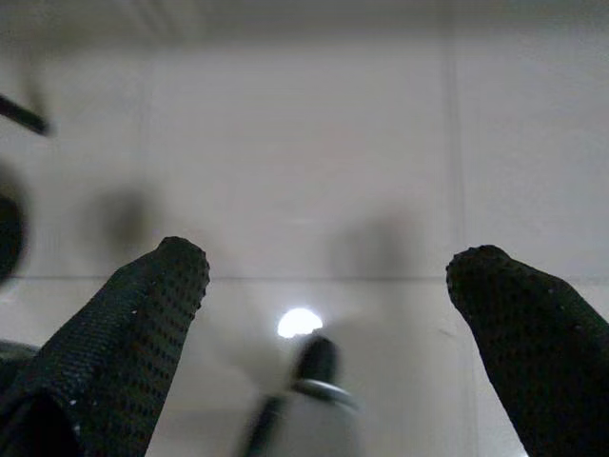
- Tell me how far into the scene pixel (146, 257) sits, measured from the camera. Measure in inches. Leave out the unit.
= 3.3
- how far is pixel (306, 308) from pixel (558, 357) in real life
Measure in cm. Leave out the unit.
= 53.6
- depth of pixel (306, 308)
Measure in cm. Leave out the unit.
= 58.8
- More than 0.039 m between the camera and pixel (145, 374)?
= yes
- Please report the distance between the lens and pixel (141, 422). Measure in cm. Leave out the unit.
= 6.5
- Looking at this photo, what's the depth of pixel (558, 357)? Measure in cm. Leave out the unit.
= 6.4
